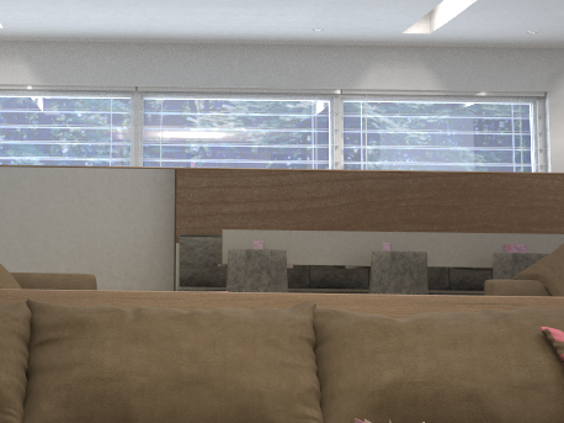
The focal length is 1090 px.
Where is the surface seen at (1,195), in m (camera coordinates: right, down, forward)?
(-0.73, -0.04, 2.80)

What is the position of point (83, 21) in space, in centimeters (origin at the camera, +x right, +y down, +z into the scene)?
(-155, -148, 834)

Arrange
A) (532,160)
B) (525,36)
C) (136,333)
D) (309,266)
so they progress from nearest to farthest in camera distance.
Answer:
(136,333)
(309,266)
(525,36)
(532,160)

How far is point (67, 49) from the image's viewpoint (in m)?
9.21

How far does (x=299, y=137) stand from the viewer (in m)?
9.61

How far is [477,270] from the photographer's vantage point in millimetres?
2950

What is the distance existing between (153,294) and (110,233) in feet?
0.63

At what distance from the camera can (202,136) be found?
9500 millimetres

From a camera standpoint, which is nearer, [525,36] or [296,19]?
[296,19]

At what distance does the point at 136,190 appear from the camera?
2843 millimetres

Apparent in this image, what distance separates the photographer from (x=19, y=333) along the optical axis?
254 cm

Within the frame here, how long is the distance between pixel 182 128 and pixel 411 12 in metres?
2.38

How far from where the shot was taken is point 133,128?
9386 millimetres

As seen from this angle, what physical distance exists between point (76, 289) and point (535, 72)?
7537 millimetres

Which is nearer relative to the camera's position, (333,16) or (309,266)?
(309,266)

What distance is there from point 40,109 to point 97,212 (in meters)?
6.64

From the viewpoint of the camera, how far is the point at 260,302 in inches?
113

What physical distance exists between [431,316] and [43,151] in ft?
23.3

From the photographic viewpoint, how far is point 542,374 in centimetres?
260

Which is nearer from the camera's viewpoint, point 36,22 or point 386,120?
point 36,22

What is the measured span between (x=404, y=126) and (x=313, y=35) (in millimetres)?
1283

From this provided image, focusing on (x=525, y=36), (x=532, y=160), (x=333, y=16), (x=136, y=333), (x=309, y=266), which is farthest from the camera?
(x=532, y=160)

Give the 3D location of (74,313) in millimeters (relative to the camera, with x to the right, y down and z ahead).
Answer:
(-488, 241, 2564)
